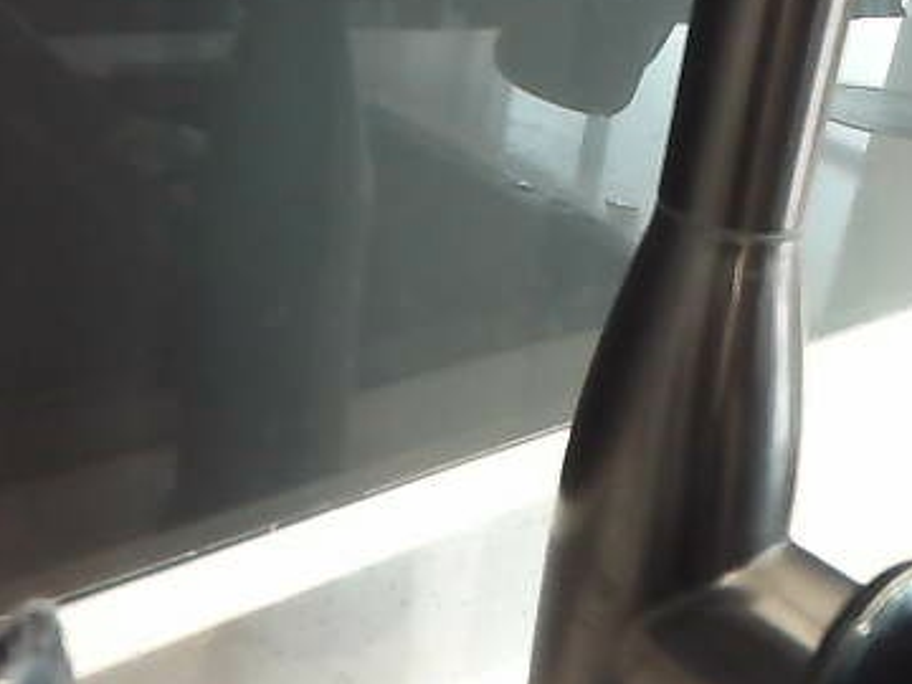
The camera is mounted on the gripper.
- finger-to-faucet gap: 89 mm
